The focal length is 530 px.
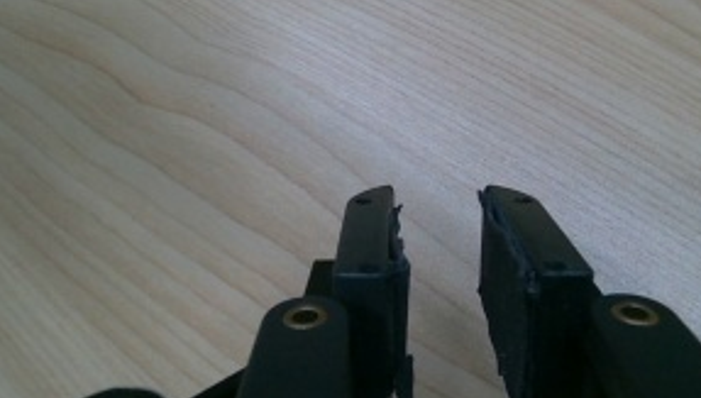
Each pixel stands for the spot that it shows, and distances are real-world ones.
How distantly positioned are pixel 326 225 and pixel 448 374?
49 mm

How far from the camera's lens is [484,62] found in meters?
0.157

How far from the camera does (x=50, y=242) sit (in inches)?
6.08

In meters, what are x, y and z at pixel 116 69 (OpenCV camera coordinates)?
(-0.075, -0.042, 0.176)

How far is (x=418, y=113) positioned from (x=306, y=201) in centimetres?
4.1

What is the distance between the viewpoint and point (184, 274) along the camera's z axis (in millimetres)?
145

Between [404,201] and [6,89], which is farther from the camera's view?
[6,89]

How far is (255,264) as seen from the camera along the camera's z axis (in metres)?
0.143

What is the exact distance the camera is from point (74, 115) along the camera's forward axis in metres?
0.171

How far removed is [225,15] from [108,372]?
0.113 metres

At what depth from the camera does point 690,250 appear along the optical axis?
0.127 m

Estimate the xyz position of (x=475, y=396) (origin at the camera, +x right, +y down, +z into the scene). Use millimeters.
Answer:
(29, 46, 122)

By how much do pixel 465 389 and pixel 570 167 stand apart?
0.213 feet

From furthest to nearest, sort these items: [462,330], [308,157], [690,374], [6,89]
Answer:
[6,89] → [308,157] → [462,330] → [690,374]

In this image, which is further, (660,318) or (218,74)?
(218,74)

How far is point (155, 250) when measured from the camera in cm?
14.9

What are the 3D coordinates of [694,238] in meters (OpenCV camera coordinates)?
(0.088, 0.010, 0.128)

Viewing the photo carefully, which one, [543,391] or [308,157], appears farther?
[308,157]

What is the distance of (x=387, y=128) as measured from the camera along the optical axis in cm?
15.3

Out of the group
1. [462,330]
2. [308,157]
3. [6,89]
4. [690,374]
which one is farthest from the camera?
[6,89]

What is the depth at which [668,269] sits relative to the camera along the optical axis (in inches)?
4.95

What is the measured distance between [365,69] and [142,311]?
92mm

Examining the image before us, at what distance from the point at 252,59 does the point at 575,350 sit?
0.133 meters
